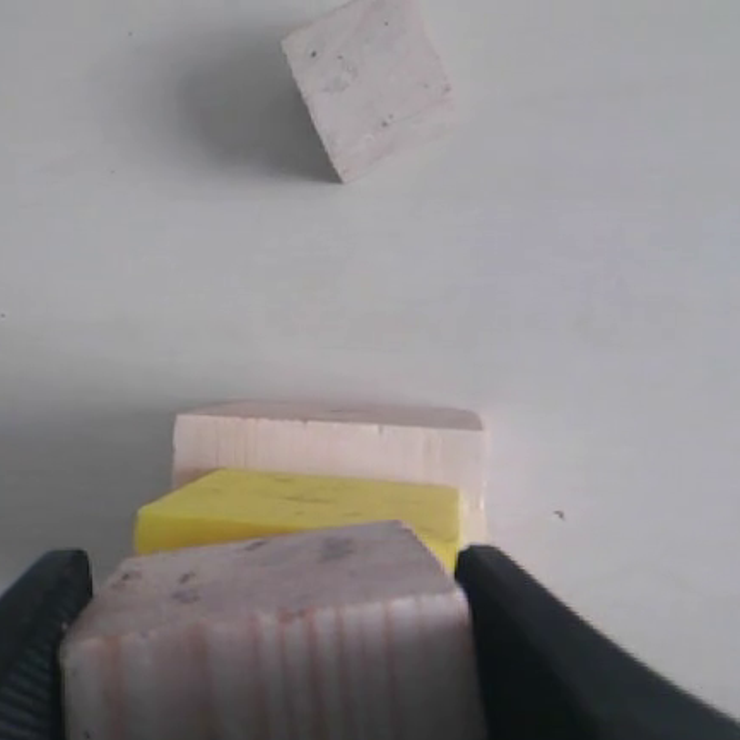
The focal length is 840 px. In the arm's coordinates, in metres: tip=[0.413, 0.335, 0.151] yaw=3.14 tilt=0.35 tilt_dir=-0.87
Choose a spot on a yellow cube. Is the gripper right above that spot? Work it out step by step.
Yellow cube: at (233, 505)
Spot straight below the gripper: (273, 612)
Offset right in the picture ≈ -0.018 m
Offset up in the picture ≈ 0.003 m
Picture right, in the arm's axes = (cos(yaw), sin(yaw)) = (cos(3.14), sin(3.14)) = (-1.000, 0.002)
Picture up, in the arm's axes = (-sin(yaw), cos(yaw)) = (-0.002, -1.000)
Move = offset right · picture right + offset up · picture up = -0.018 · (-1.000, 0.002) + 0.003 · (-0.002, -1.000) = (0.018, -0.003) m
Target = tip + move = (0.413, 0.335) + (0.018, -0.003) = (0.431, 0.332) m
Distance to move = √(0.018² + (-0.003)²) = 0.018 m
Lined up (within 0.02 m)? 0.018 < 0.02, so yes
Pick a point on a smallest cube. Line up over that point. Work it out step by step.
Smallest cube: at (364, 64)
Spot straight below the gripper: (273, 612)
Offset right in the picture ≈ -0.003 m
Offset up in the picture ≈ 0.113 m
Picture right, in the arm's axes = (cos(yaw), sin(yaw)) = (cos(3.14), sin(3.14)) = (-1.000, 0.002)
Picture up, in the arm's axes = (-sin(yaw), cos(yaw)) = (-0.002, -1.000)
Move = offset right · picture right + offset up · picture up = -0.003 · (-1.000, 0.002) + 0.113 · (-0.002, -1.000) = (0.003, -0.113) m
Target = tip + move = (0.413, 0.335) + (0.003, -0.113) = (0.416, 0.222) m
Distance to move = √(0.003² + (-0.113)²) = 0.113 m
Already lined up (within 0.02 m)? 0.113 ≥ 0.02, so no
